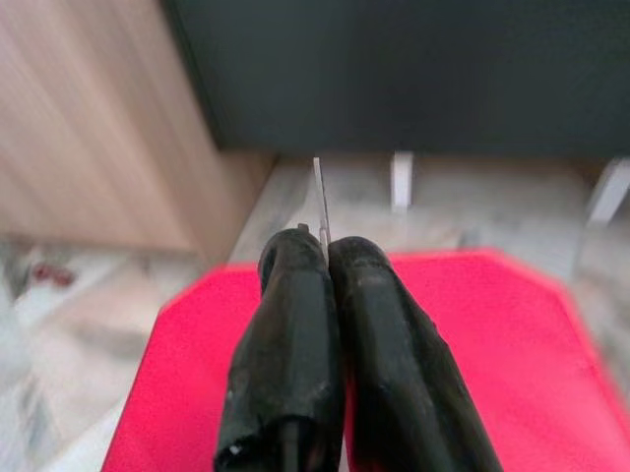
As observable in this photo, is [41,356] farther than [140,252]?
No

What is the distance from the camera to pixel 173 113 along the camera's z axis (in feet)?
2.106

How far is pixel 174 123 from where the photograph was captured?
647 mm

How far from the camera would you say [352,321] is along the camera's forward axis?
65 mm

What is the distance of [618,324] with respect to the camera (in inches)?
26.87

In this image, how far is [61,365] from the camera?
0.756m

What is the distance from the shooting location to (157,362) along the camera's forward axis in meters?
0.232

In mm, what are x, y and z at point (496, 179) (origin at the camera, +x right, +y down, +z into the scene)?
(433, -120, 931)

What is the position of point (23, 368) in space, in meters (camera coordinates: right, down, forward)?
(-0.557, 0.266, 0.766)

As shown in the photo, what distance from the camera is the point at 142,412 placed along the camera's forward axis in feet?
0.695

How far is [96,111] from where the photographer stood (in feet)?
1.871

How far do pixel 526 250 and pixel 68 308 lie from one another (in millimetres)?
959

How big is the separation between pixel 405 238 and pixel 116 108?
585 millimetres

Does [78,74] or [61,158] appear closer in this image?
[78,74]

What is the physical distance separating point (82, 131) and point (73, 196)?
0.645 ft

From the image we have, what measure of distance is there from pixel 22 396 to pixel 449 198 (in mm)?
943

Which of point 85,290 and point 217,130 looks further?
point 85,290

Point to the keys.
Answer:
(320,201)
